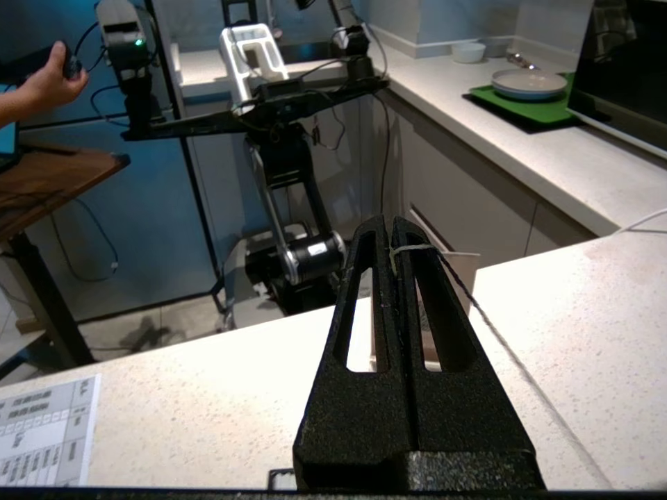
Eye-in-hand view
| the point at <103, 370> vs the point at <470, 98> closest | The point at <103, 370> |
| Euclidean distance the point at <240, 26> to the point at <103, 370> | 111 centimeters |
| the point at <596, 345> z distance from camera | 51 centimeters |
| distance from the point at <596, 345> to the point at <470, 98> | 89 centimeters |
